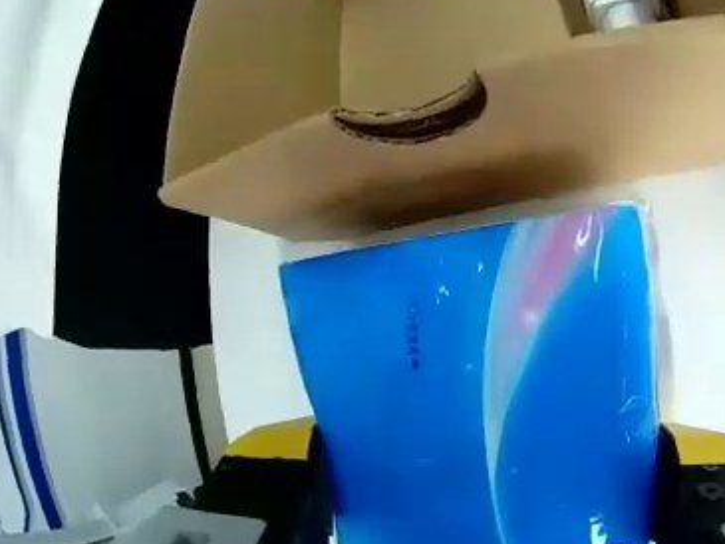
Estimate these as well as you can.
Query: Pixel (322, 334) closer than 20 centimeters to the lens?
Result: Yes
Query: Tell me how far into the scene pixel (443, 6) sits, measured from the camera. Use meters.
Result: From the lens, pixel (443, 6) is about 0.159 meters away.
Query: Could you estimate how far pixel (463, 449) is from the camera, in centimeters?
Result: Pixel (463, 449) sits 8.4 centimeters from the camera.
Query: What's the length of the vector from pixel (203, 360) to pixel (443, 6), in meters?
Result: The estimated distance from pixel (443, 6) to pixel (203, 360) is 1.545 meters.
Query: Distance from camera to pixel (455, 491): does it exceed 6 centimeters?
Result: Yes
